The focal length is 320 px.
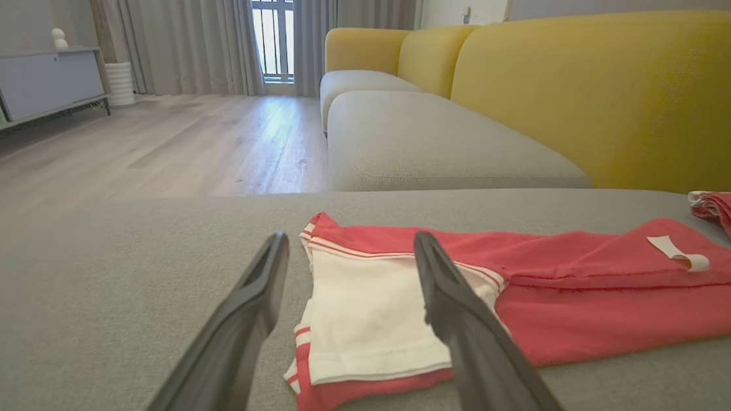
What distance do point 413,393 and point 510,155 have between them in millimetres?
635

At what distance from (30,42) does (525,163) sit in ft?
10.23

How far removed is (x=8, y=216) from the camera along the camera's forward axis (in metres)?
1.01

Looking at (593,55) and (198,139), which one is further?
(198,139)

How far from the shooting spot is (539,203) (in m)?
0.45

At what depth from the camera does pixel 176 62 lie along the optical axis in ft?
10.70

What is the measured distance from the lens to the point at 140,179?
134.6cm

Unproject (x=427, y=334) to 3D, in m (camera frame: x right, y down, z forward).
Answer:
(0.040, 0.085, 0.207)

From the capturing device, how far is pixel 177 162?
1.56m

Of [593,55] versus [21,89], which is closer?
[593,55]

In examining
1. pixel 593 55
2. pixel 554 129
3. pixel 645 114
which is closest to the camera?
pixel 645 114

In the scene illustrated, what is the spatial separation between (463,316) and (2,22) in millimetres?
3094

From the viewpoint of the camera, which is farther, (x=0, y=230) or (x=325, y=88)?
(x=325, y=88)

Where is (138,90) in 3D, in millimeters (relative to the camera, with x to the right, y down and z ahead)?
(-2446, -1248, 3292)

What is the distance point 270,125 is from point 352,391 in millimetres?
2344

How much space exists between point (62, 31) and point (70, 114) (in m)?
0.61

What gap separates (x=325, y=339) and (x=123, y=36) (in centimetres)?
402.1

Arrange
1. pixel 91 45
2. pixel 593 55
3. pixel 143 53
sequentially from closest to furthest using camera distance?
pixel 593 55
pixel 91 45
pixel 143 53

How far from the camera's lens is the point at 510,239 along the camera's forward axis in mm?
304

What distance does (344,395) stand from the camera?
178mm

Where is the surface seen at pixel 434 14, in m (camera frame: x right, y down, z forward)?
(0.587, -1.625, 2.762)

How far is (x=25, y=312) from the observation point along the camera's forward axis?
0.745 feet

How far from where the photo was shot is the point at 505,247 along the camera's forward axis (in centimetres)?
29.1
